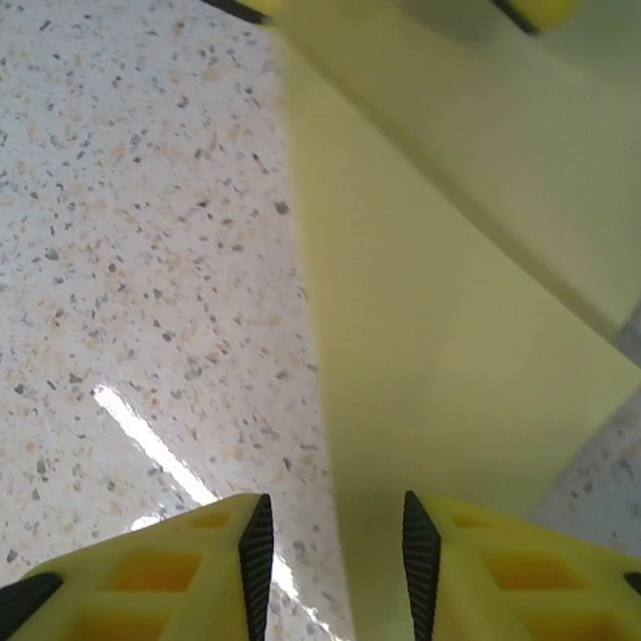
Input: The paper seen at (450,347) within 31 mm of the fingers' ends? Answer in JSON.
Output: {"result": false}
